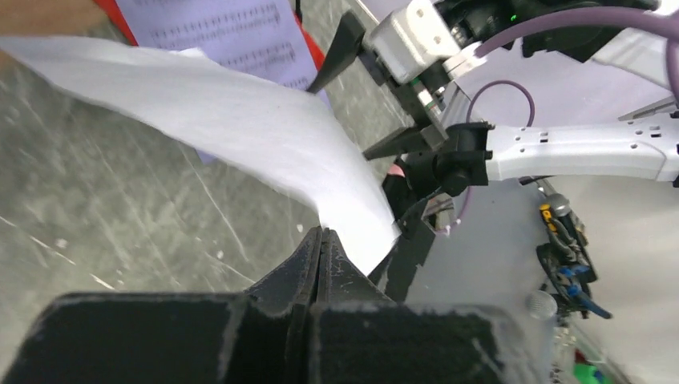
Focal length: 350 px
camera to the spot at pixel (578, 356) distance pls
Give it in mm. A rough figure will do.
about 740 millimetres
Range to the spot at pixel (243, 273) in mm? A rough figure will do.
about 393 millimetres
If I'm looking through this camera, how far away is the spot at pixel (487, 151) in mm? A rough figure will do.
about 444 millimetres
Which has the lower depth value, the spot at pixel (668, 215) or the spot at pixel (191, 192)?
the spot at pixel (191, 192)
From where this photo was taken, how far away is the spot at pixel (22, 78) in mm? A rough figure will do.
about 325 millimetres
Give the depth of the spot at pixel (455, 99) relative to the camera. Give it in mm. A rough figure will do.
about 727 millimetres
